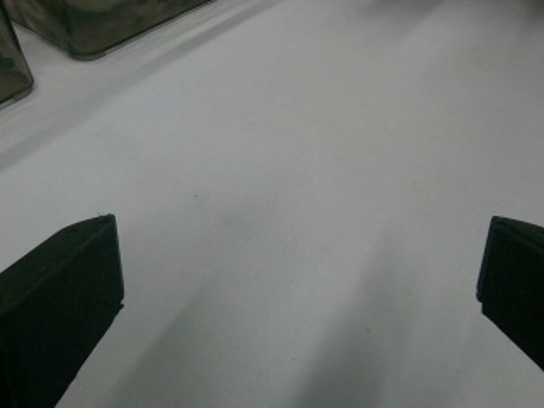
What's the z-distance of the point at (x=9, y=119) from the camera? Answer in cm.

16.0 centimetres

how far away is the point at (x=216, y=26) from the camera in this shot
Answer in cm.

23.1 centimetres

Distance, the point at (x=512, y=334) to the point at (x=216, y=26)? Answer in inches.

8.8 inches

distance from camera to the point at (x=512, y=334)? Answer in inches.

3.3 inches

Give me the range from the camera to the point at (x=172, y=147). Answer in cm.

16.4 centimetres

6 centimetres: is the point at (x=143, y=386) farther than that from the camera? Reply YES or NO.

YES

